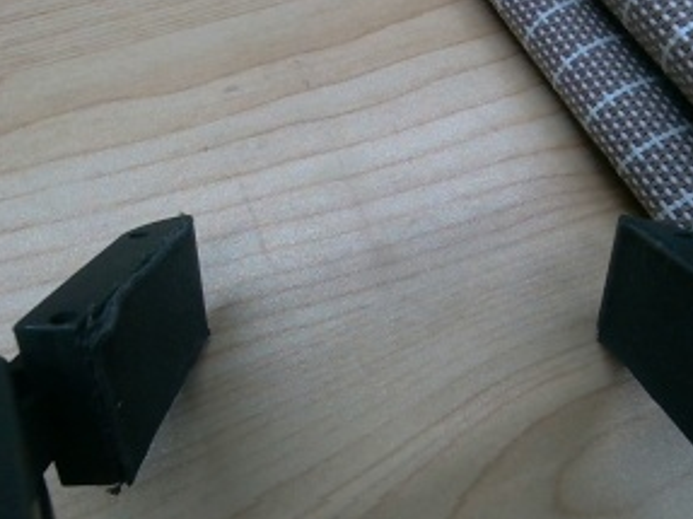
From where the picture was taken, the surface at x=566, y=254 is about 11 cm away.
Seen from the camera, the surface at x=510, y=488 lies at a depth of 9 cm.
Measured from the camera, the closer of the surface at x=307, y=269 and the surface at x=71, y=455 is the surface at x=71, y=455.
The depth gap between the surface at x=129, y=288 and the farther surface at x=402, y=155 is 5 cm.
